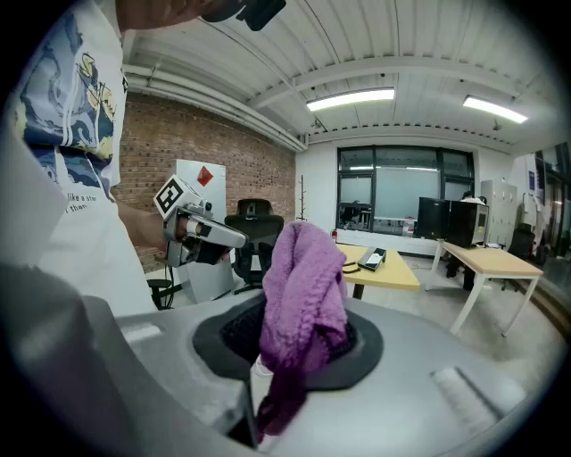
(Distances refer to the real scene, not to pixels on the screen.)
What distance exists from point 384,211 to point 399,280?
2.864 meters

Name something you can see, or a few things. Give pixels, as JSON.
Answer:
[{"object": "purple cloth", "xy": [302, 285]}]

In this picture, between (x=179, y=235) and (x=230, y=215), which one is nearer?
(x=179, y=235)

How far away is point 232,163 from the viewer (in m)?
1.945

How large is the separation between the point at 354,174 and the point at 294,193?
161.0 centimetres

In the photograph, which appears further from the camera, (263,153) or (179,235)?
(263,153)

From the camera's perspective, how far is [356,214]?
10.421ft

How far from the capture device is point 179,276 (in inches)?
51.41

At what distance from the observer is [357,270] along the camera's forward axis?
0.710 meters

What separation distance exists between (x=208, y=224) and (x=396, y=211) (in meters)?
3.607

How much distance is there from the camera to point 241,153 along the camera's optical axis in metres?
2.046

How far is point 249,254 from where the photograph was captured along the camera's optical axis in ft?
3.767

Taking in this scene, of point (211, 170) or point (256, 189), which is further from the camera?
point (256, 189)

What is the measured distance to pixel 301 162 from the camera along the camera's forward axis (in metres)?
3.396

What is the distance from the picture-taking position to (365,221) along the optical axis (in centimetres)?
308.0

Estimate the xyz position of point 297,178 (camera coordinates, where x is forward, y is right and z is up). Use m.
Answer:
(3.522, 0.209, 1.300)

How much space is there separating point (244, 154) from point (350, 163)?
253.6cm

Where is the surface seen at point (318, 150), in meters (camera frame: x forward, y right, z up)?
(3.114, 0.734, 1.914)
